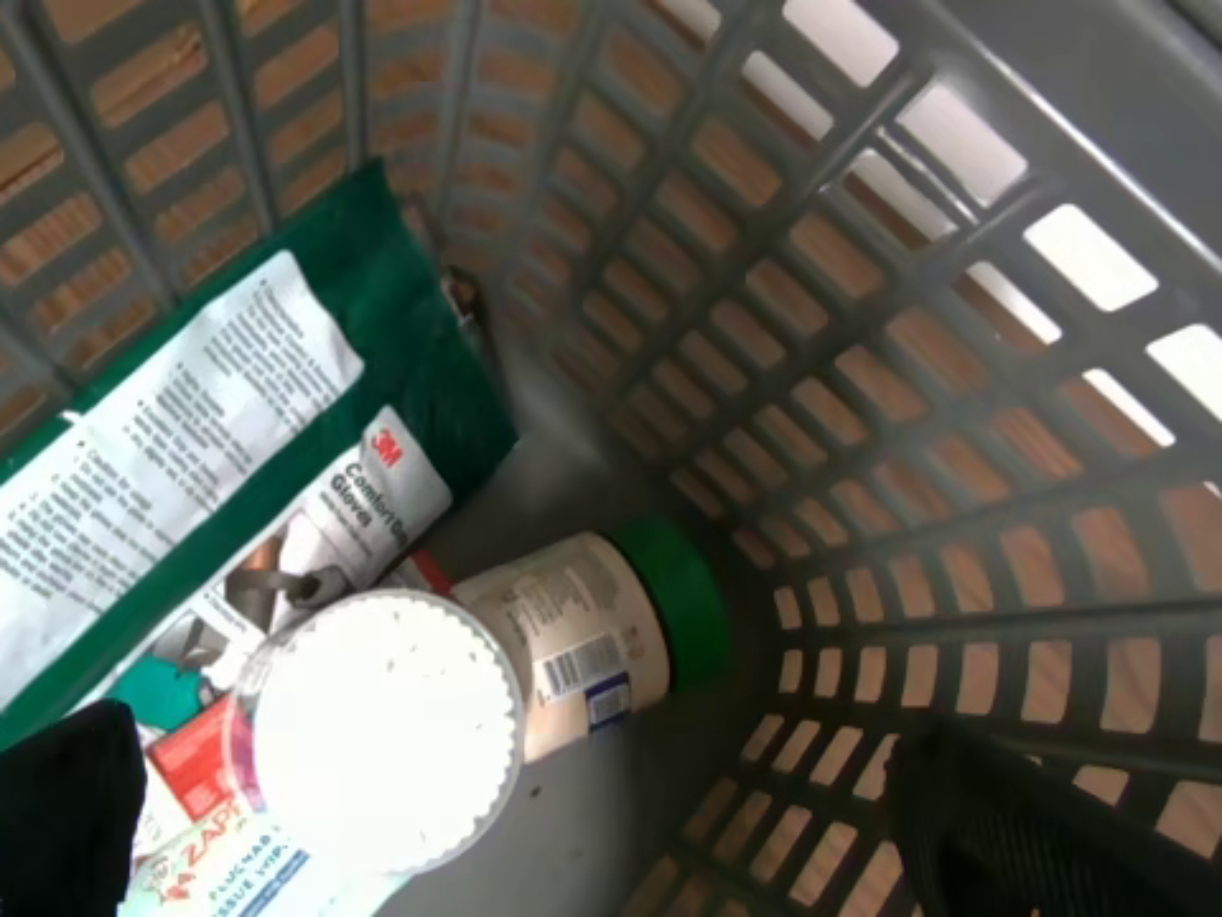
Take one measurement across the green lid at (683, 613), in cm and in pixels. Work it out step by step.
Real size ≈ 6.0 cm
Opposite edges: (645, 521), (710, 679)
Size in pixels = sqrt((710 - 645)^2 + (679 - 521)^2) = 171 px
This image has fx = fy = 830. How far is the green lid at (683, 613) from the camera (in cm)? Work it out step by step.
Distance = focal length * real size / size in pixels = 830 * 6.0 / 171 = 29.1 cm
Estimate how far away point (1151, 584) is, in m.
0.199
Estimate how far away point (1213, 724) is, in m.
0.180
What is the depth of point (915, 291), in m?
0.204
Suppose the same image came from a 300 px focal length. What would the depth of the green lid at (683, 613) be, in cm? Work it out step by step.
Distance = focal length * real size / size in pixels = 300 * 6.0 / 171 = 10.5 cm
